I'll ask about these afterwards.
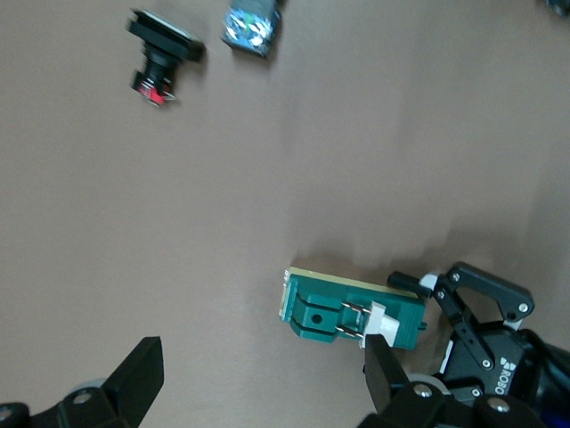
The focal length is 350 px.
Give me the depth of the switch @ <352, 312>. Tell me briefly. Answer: Roughly 289 millimeters from the viewpoint.
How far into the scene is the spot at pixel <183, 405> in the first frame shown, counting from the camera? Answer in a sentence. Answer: It's roughly 363 millimeters from the lens.
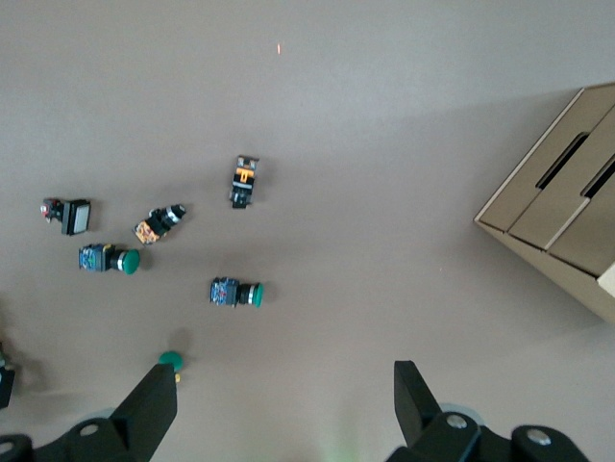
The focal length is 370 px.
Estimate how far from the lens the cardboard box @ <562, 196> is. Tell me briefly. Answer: 437 millimeters.
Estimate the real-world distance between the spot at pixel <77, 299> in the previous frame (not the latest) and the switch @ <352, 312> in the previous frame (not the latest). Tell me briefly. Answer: About 274 millimeters.
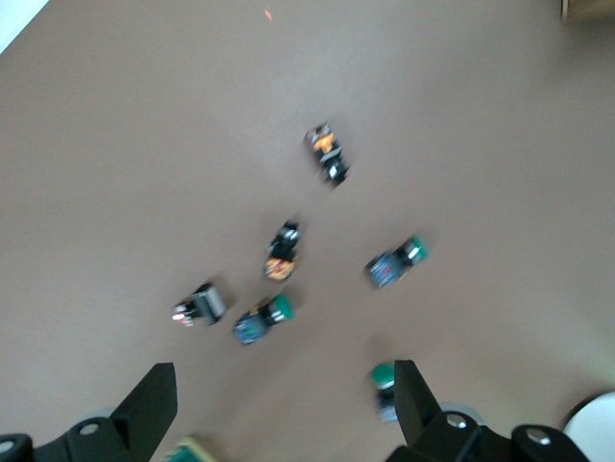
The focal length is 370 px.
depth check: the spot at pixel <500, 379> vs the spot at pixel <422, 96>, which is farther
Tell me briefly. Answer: Looks like the spot at pixel <500, 379>.
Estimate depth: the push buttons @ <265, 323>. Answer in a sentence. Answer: The depth is 506 millimeters.
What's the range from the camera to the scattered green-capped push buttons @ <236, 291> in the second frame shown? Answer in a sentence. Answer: The camera is 573 millimeters from the scattered green-capped push buttons @ <236, 291> in the second frame shown.
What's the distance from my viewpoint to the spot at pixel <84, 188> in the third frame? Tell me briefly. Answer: Around 486 millimeters.
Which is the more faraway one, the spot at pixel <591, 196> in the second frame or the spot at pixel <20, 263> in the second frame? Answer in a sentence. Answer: My answer is the spot at pixel <20, 263> in the second frame.
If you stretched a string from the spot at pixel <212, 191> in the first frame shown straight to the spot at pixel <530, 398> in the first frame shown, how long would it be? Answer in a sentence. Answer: It's about 285 millimeters.
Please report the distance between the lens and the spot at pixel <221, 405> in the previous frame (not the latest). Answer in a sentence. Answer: I'd say 653 millimeters.
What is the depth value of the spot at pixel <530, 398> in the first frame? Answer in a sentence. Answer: The spot at pixel <530, 398> in the first frame sits about 231 millimeters away.
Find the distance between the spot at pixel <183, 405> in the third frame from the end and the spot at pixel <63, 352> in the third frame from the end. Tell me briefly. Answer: Roughly 139 millimeters.
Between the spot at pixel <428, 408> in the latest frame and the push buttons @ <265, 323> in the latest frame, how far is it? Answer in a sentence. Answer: I get 410 millimeters.
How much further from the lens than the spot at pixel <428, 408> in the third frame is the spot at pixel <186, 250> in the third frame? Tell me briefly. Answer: Estimated 393 millimeters.
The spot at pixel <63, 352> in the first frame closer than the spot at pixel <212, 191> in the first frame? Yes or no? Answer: No
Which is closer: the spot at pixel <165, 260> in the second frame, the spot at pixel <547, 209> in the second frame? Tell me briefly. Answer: Closer: the spot at pixel <547, 209> in the second frame
